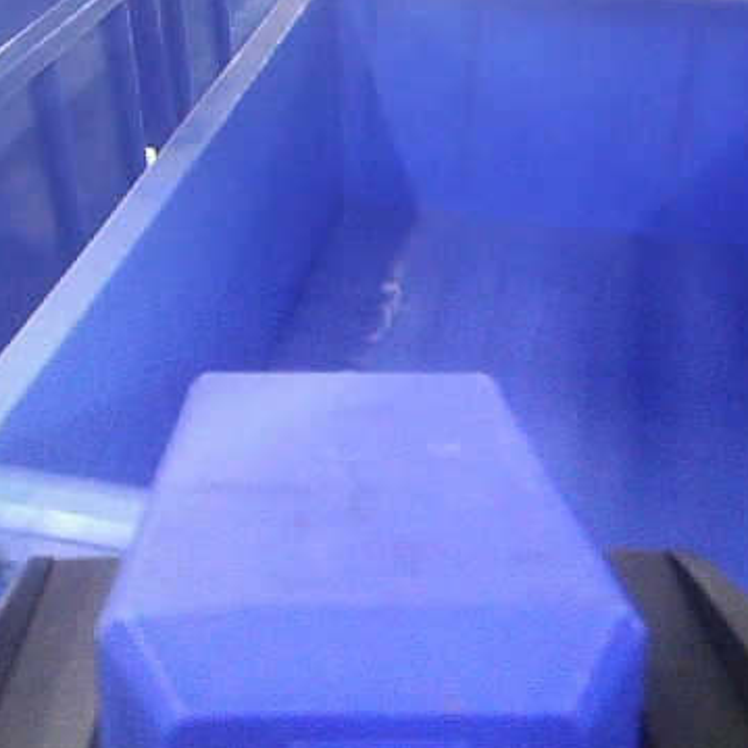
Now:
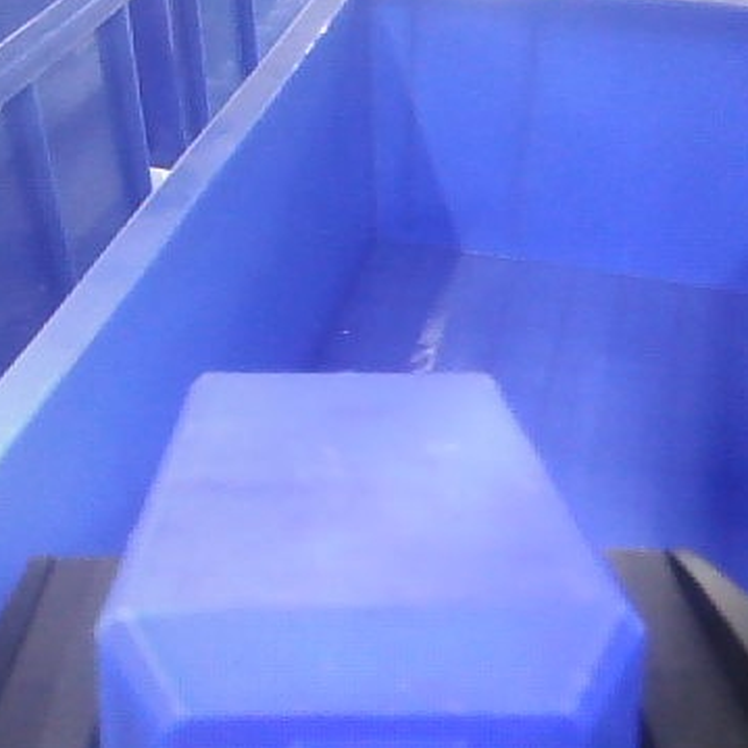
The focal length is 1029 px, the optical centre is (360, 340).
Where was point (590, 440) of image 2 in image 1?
[530, 354]
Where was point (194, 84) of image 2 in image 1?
[179, 74]
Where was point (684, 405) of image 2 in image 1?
[608, 325]
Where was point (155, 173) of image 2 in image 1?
[148, 151]
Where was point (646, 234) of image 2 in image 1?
[575, 190]
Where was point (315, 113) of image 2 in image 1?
[294, 84]
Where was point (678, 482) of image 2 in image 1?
[602, 383]
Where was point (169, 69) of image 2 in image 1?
[160, 57]
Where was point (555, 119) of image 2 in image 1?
[495, 92]
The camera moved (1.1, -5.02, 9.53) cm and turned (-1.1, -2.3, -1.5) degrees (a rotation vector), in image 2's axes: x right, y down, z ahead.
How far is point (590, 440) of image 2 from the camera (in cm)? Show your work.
Match in image 1: (530, 354)
Lens distortion: small
Without the rotation = (530, 354) rotated by (1.1, 2.3, 1.5) degrees = (573, 339)
Parallax in y = 339 - 440 = -101 px
Pixels from centre = 339 - 340 = -1 px
Depth = (focal length * move down - pixels from centre * move ahead) / parallax = (1029 * (-5.02) - (-1) * 9.53) / (-101) = (-5165.58 - (-9.53)) / (-101) = -5156.05 / (-101) = 51.1 cm
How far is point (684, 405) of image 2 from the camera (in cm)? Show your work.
Match in image 1: (608, 325)
Lens distortion: small
Without the rotation = (608, 325) rotated by (1.1, 2.3, 1.5) degrees = (653, 312)
Parallax in y = 312 - 405 = -93 px
Pixels from centre = 312 - 340 = -28 px
Depth = (focal length * move down - pixels from centre * move ahead) / parallax = (1029 * (-5.02) - (-28) * 9.53) / (-93) = (-5165.58 - (-266.84)) / (-93) = -4898.74 / (-93) = 52.7 cm
